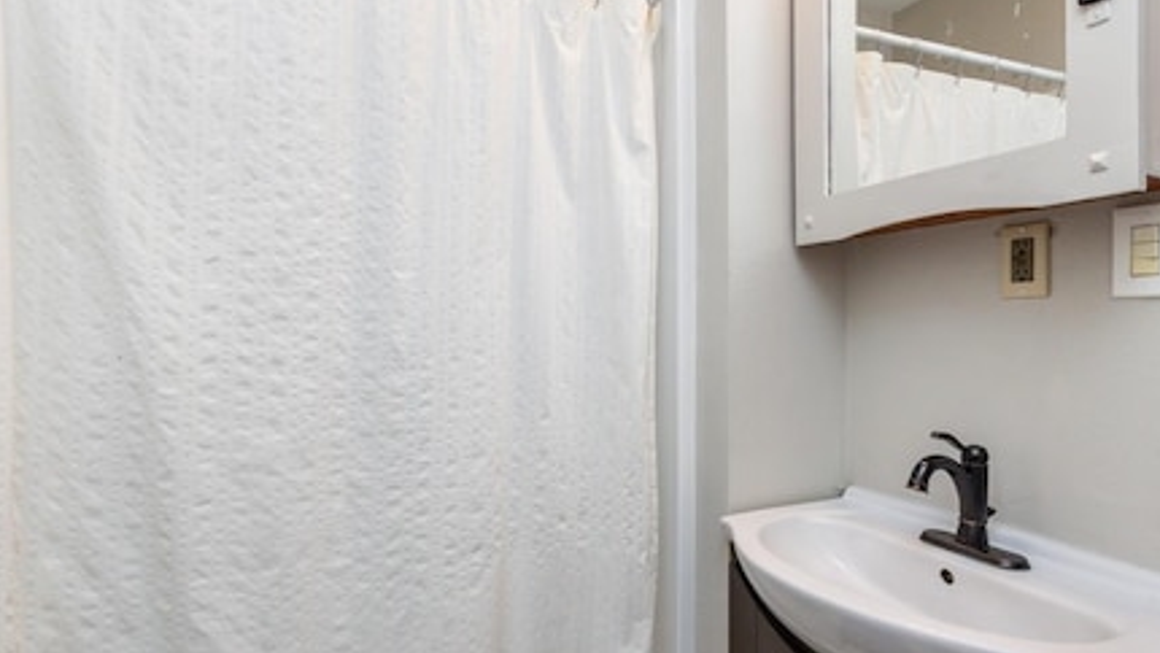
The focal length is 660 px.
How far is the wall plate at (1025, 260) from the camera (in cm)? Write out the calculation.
Endpoints: (1026, 223), (1026, 298)
True size ≈ 11.8 cm
Apparent size = 298 - 223 = 75 px
Depth = focal length * true size / apparent size = 660 * 11.8 / 75 = 103.8 cm
